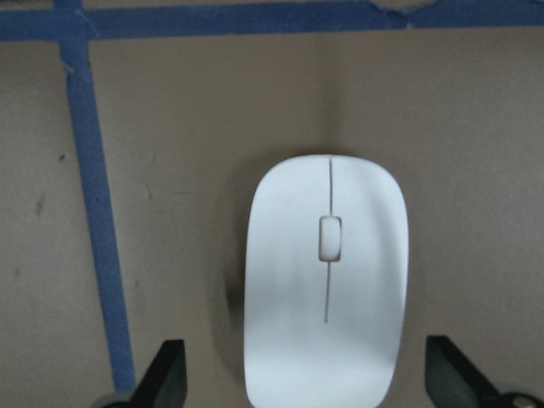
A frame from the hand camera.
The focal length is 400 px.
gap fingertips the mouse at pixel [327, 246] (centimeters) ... 5.1
